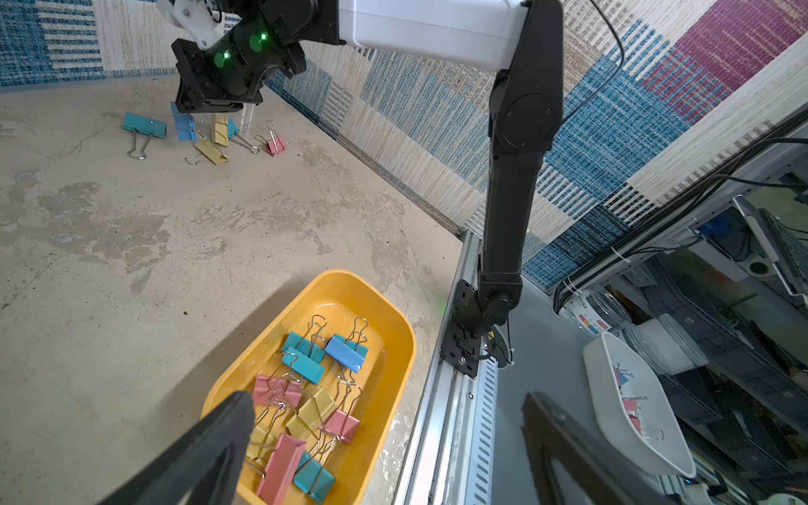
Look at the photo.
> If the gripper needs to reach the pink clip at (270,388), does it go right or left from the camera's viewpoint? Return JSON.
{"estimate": "left"}
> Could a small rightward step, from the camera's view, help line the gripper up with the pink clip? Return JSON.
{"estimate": "no"}
